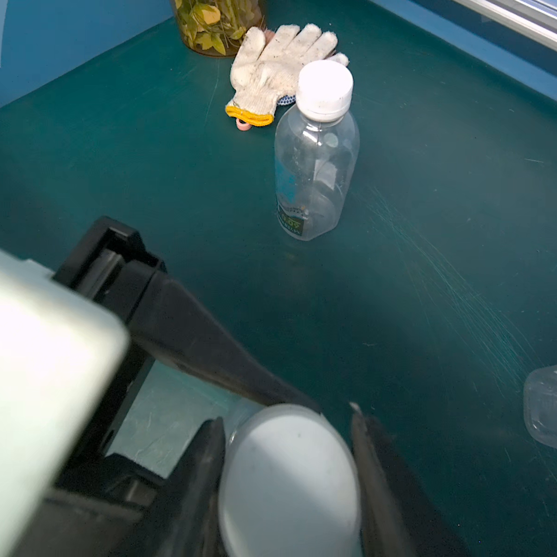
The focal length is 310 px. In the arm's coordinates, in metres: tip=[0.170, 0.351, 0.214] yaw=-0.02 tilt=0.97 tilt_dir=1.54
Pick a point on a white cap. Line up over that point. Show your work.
White cap: at (287, 482)
Going straight down, the gripper lands at: (280, 439)
Gap right in the image: about 0.002 m
Gap up in the image: about -0.009 m
Image right, in the arm's axes = (cos(yaw), sin(yaw)) = (cos(-0.02), sin(-0.02)) = (1.000, -0.020)
Image up, in the arm's axes = (-sin(yaw), cos(yaw)) = (0.020, 1.000)
Move = gap right * image right + gap up * image up = 0.002 * (1.000, -0.020) + (-0.009) * (0.020, 1.000) = (0.002, -0.009) m
Target = tip + move = (0.170, 0.351) + (0.002, -0.009) = (0.172, 0.342) m
Distance to move = sqrt(0.002^2 + (-0.009)^2) = 0.009 m
Lined up before moving (within 0.02 m)? 0.009 < 0.02, so yes
